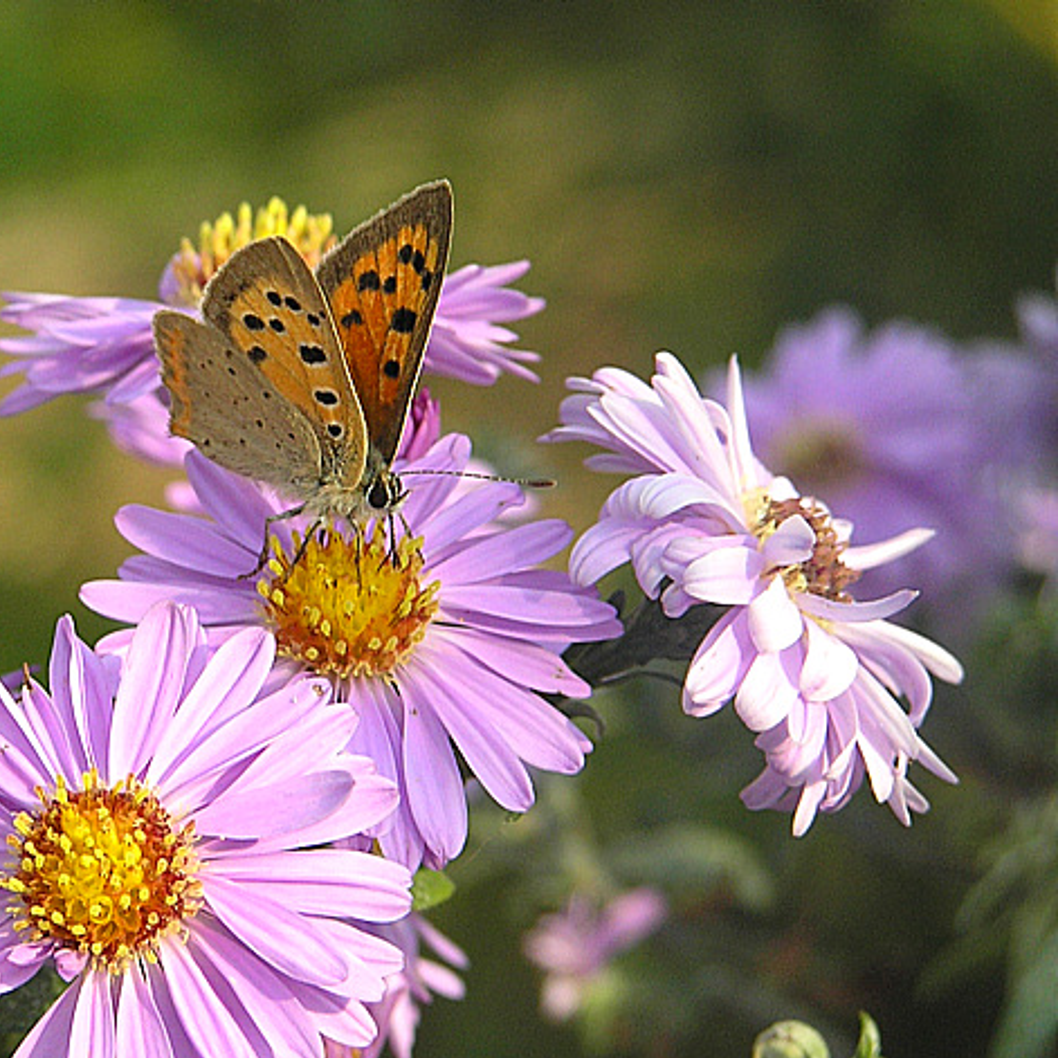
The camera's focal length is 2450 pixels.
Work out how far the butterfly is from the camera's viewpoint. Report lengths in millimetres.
about 160 millimeters
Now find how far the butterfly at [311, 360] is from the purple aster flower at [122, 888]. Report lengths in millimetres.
about 41 millimeters
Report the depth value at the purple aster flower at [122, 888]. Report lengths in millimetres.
about 137 millimeters
